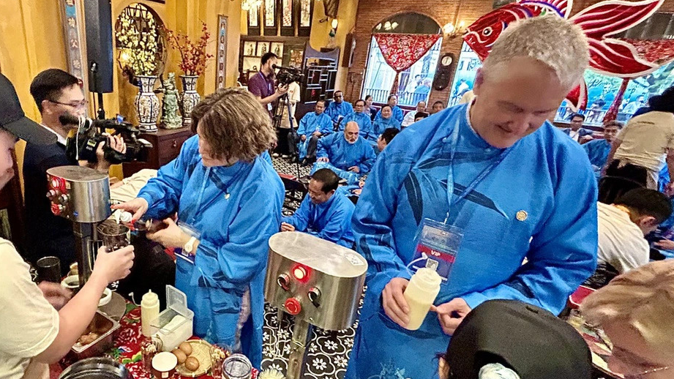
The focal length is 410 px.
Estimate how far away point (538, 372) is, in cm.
55.9
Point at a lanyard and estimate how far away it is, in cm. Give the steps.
Pixel: (451, 168)
Edges: (446, 223), (465, 113)
Span in the image = √((465 - 446)² + (223 - 113)²) = 112 px
Real span ≈ 25.7 cm
Depth = focal length · real span / span in the image = 410 · 25.7 / 112 = 94.1 cm
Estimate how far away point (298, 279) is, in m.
0.667
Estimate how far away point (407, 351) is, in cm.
101.9
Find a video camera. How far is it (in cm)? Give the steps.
Pixel: (99, 134)
Edges: (59, 121), (151, 146)
Span in the image = √((151 - 59)² + (146 - 121)²) = 95 px
Real span ≈ 34.3 cm
Depth = focal length · real span / span in the image = 410 · 34.3 / 95 = 148.0 cm
